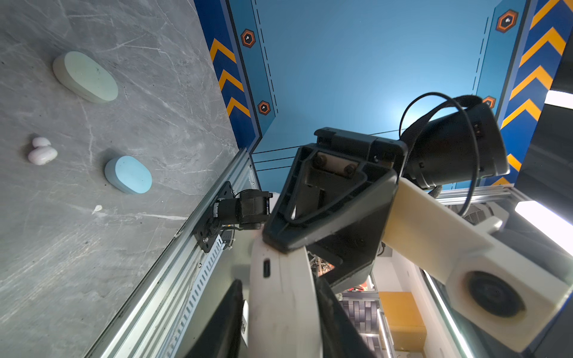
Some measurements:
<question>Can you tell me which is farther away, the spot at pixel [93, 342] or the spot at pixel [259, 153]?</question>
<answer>The spot at pixel [259, 153]</answer>
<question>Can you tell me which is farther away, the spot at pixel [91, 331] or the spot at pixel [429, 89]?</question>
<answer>The spot at pixel [429, 89]</answer>
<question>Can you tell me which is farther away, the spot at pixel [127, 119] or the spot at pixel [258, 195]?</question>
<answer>The spot at pixel [258, 195]</answer>
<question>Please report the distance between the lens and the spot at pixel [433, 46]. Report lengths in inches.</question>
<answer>22.5 inches</answer>
